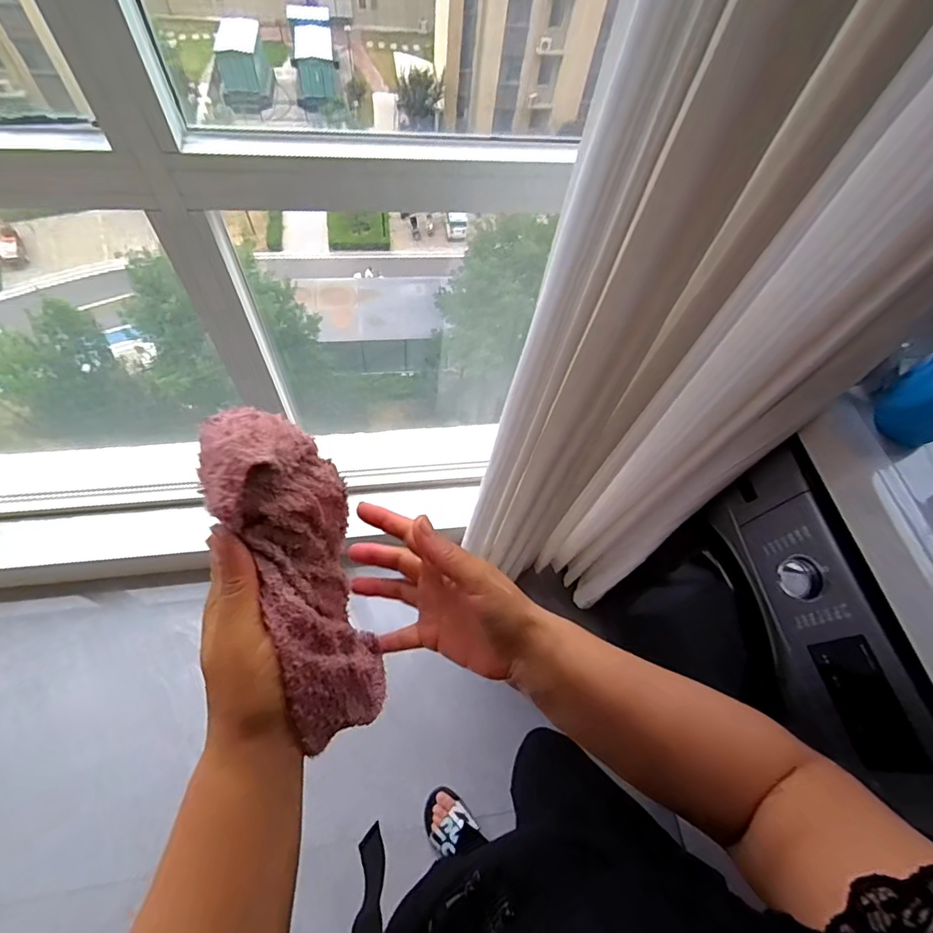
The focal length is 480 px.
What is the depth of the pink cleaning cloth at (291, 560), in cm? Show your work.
Edge pixels: (240, 407), (365, 724)
Physical size ≈ 19.9 cm
Size in the image = √((365 − 240)² + (724 − 407)²) = 341 px
Depth = focal length × physical size ÷ size in the image = 480 × 19.9 ÷ 341 = 28.0 cm
